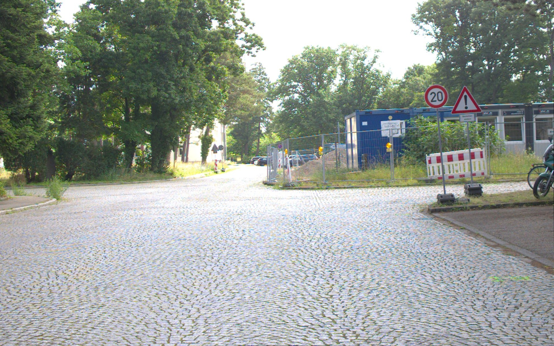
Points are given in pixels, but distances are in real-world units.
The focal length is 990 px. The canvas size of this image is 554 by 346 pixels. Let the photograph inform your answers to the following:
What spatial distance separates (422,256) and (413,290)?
3.65 meters

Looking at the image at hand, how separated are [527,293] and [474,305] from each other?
1.09 metres

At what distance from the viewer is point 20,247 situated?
1679 centimetres

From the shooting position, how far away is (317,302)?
32.7 ft

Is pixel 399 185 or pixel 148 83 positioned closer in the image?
pixel 399 185

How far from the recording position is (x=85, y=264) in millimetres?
13635

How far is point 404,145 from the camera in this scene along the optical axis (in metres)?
42.0

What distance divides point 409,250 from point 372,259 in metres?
1.45

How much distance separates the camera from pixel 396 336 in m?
8.11

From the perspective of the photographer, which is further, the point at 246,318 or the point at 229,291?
the point at 229,291

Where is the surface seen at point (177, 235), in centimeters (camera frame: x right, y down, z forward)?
(-181, 122, 1836)

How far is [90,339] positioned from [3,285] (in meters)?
3.84

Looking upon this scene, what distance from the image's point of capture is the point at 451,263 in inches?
533

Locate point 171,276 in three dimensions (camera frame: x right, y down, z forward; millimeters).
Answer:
(-1275, 1316, 12170)

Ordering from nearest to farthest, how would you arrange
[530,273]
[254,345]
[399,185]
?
[254,345] → [530,273] → [399,185]

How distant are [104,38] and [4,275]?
61811 mm

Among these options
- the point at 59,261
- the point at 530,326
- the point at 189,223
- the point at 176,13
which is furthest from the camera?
the point at 176,13

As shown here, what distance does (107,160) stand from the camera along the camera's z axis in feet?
239

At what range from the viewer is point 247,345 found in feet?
25.5

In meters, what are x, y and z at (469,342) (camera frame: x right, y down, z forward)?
(1.57, 1.39, 7.97)

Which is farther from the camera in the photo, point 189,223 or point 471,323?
point 189,223

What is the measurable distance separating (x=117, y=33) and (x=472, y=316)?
67741 millimetres

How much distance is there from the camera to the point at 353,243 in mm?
16384
